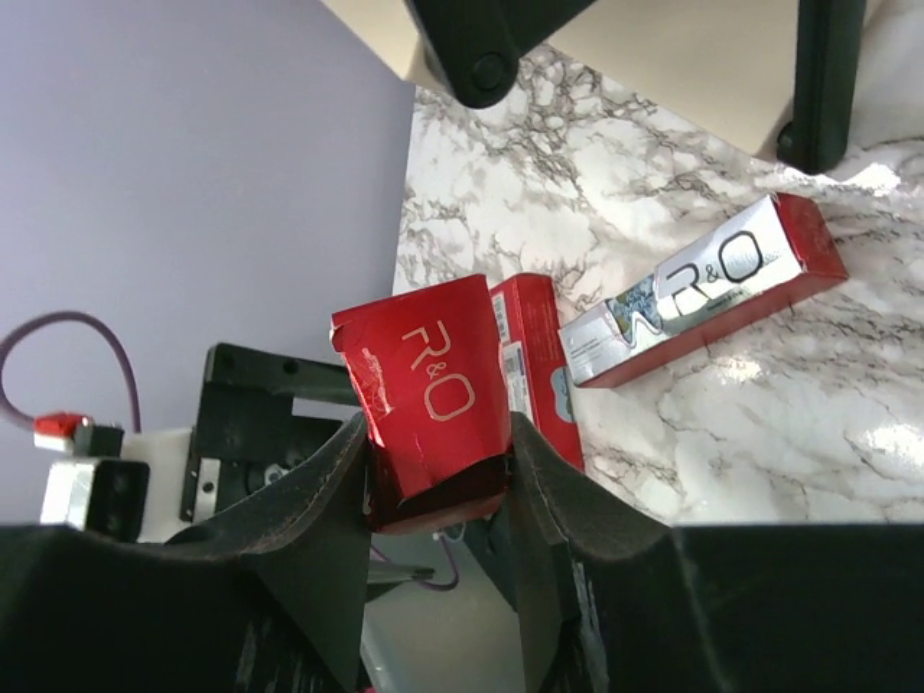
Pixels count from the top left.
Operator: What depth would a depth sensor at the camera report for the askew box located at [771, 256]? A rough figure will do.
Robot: approx. 28 centimeters
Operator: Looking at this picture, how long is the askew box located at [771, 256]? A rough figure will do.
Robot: approx. 19 centimeters
